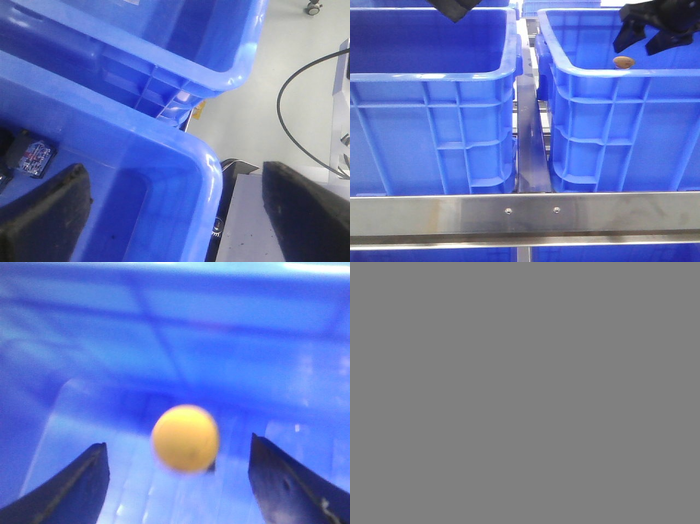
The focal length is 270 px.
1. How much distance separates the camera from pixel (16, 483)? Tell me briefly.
It's about 221 mm away.
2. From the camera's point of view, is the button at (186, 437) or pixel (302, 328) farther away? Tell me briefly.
The button at (186, 437), by depth.
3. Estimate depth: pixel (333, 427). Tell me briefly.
195 mm.
